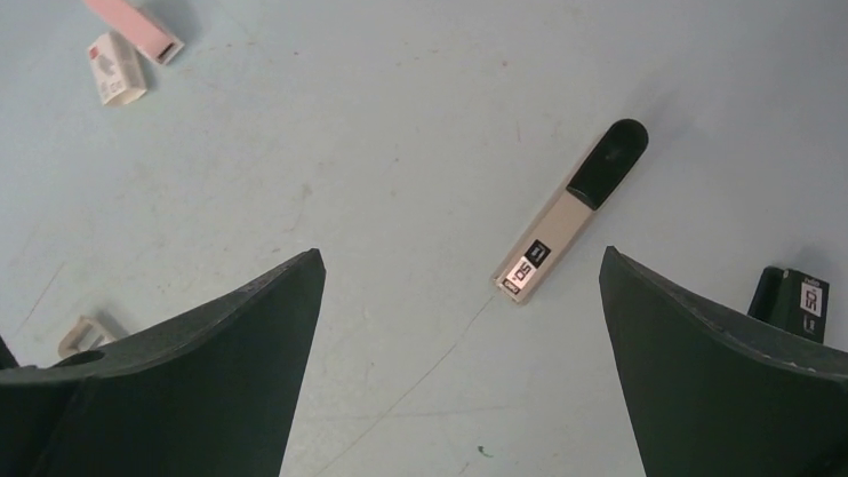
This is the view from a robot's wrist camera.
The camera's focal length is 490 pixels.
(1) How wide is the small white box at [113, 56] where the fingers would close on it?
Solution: 3.6 cm
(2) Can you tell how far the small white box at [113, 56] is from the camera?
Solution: 39.9 cm
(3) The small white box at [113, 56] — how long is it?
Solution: 5.9 cm
